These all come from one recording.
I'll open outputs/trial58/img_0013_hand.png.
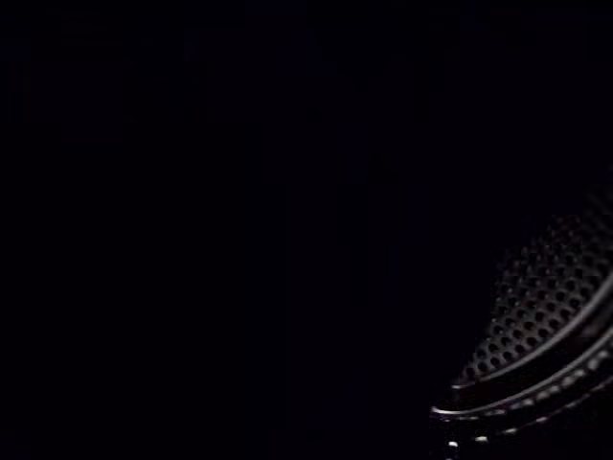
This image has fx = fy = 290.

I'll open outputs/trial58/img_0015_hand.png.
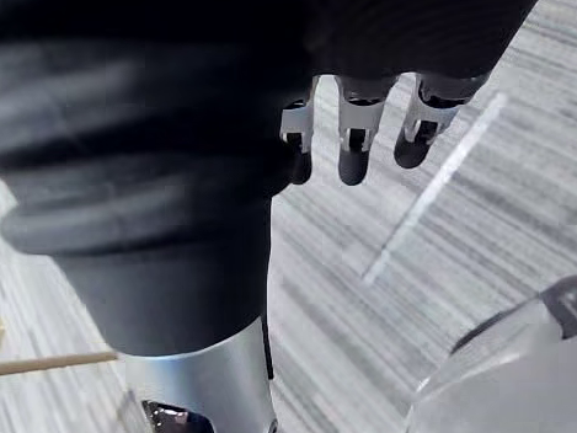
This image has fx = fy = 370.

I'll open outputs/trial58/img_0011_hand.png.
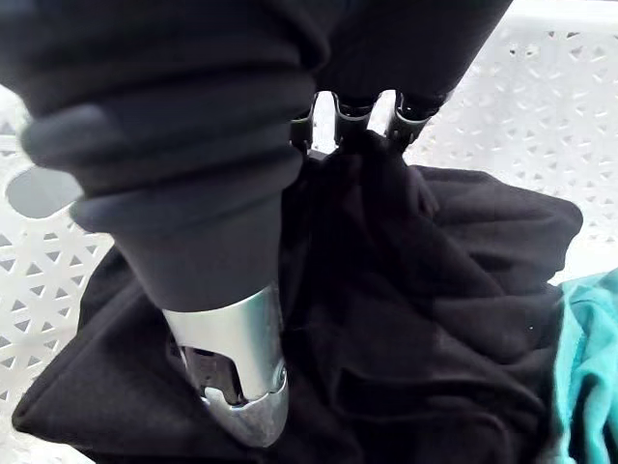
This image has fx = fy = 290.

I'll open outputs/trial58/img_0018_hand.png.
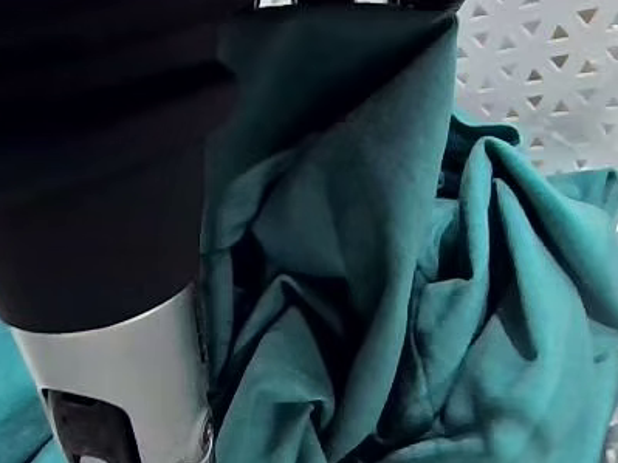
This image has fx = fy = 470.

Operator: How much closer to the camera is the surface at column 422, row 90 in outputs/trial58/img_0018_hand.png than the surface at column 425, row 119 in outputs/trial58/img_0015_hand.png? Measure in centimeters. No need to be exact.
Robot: 7 cm
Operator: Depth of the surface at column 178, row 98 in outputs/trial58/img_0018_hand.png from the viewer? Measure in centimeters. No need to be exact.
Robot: roughly 5 cm
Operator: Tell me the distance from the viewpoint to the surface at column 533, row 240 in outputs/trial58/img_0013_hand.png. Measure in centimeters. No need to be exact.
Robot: roughly 38 cm
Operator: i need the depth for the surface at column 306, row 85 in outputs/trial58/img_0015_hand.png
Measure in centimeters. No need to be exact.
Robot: roughly 7 cm
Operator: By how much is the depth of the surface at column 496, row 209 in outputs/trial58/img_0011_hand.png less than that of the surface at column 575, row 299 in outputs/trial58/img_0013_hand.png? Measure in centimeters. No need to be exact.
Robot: 20 cm
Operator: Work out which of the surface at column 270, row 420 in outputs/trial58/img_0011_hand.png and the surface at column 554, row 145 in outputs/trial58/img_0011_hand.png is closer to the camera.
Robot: the surface at column 270, row 420 in outputs/trial58/img_0011_hand.png
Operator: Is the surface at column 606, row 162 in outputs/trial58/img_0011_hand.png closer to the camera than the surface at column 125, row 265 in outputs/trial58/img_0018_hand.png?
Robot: no
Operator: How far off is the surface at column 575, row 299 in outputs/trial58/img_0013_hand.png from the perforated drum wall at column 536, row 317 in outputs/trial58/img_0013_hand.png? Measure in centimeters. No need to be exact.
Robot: roughly 4 cm
